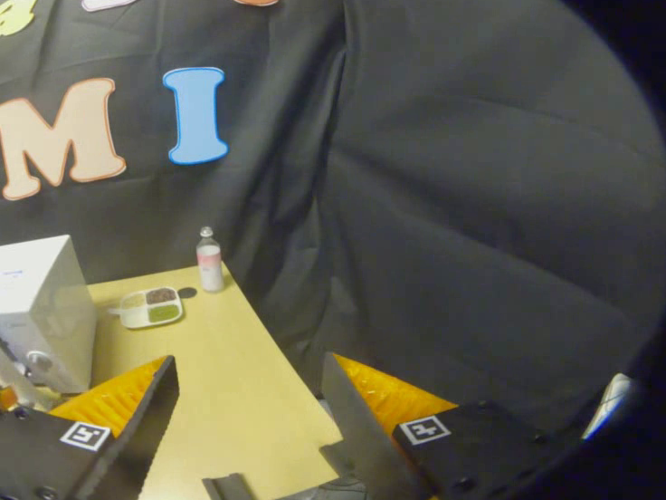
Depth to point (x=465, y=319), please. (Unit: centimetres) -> 62.4 centimetres
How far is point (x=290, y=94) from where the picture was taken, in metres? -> 0.713 metres
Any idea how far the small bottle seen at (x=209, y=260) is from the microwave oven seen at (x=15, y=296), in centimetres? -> 46.9 centimetres
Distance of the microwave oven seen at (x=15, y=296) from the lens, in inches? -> 8.7 inches
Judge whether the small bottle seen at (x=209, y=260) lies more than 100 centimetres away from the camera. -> no
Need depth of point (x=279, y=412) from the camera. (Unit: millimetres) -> 419 millimetres
